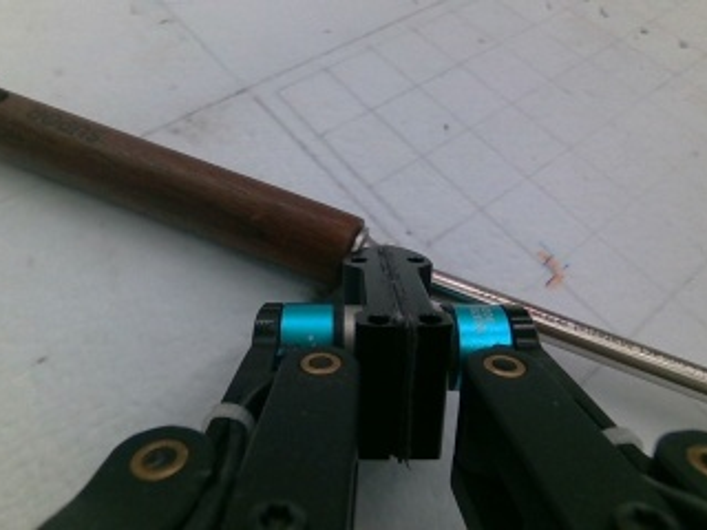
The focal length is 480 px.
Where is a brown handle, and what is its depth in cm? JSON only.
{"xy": [226, 206], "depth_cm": 11.3}
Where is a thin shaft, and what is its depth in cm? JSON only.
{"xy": [644, 361], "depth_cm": 10.2}
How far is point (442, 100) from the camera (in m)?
0.152
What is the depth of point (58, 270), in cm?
11.5
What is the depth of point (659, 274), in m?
0.121
